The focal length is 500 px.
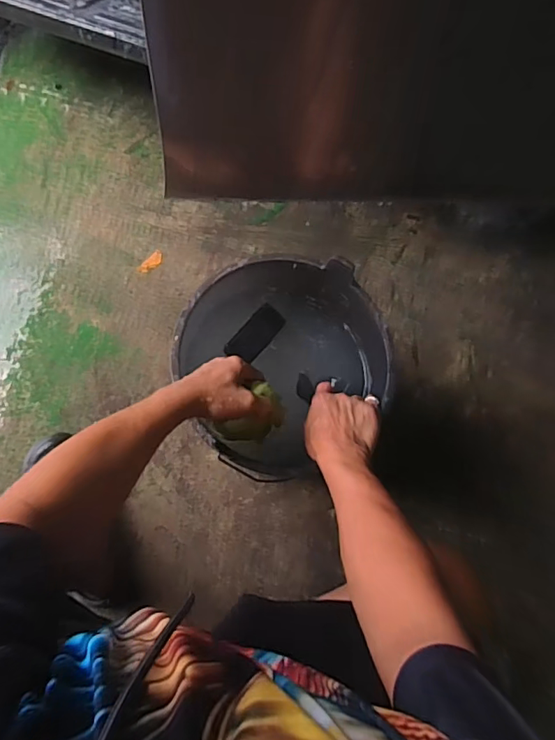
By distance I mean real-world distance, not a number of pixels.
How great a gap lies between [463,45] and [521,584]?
1.03 meters

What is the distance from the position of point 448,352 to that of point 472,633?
0.52 meters

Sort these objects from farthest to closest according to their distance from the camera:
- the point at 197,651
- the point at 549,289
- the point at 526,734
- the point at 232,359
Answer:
the point at 549,289 → the point at 232,359 → the point at 526,734 → the point at 197,651

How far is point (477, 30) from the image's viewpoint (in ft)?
3.06

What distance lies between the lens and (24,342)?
930 mm

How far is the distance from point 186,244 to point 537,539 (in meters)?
0.88

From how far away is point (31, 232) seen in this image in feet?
3.23

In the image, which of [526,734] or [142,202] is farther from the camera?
[142,202]

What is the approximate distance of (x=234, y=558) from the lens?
882 millimetres

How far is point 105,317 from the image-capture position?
0.95 metres

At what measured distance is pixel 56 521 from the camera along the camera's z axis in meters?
0.41

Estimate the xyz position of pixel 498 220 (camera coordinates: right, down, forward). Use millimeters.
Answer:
(475, -323, 1072)

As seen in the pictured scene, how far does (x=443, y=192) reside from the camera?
109.1 cm

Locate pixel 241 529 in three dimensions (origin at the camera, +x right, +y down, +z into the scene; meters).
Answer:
(-0.064, 0.277, 0.892)

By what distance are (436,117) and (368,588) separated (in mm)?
956

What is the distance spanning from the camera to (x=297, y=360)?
784mm

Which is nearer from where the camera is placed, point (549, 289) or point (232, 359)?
point (232, 359)

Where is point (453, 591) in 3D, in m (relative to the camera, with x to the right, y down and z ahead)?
(0.223, 0.280, 0.668)

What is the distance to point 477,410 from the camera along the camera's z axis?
0.98 m

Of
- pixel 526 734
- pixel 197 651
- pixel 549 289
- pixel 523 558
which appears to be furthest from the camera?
pixel 549 289

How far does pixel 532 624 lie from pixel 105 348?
0.92 metres

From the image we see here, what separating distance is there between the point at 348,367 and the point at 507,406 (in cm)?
42.5

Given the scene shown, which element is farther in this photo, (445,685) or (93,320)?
(93,320)
